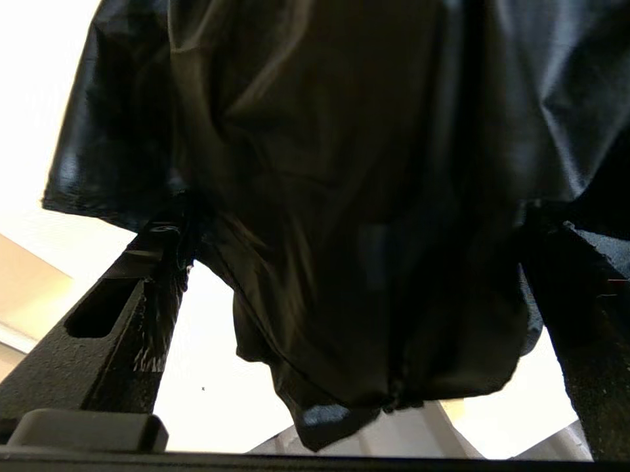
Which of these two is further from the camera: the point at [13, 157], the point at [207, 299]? point at [207, 299]
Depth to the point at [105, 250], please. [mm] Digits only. 296
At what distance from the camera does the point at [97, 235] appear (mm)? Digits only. 290
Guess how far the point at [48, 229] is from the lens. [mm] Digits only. 280
